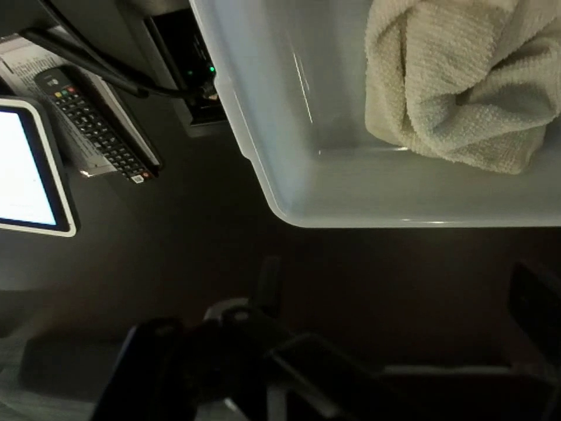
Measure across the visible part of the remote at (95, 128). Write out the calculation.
Actual size ≈ 17.7 cm
Edges: (47, 69), (140, 183)
Size in pixels = sqrt((140 - 47)^2 + (183 - 69)^2) = 147 px
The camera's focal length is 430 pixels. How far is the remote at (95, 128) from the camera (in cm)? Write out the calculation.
Distance = focal length * actual size / size in pixels = 430 * 17.7 / 147 = 51.8 cm
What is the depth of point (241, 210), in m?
0.610
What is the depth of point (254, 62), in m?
0.374
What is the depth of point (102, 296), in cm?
89.7
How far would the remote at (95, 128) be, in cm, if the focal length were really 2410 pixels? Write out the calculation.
Distance = focal length * actual size / size in pixels = 2410 * 17.7 / 147 = 290.2 cm
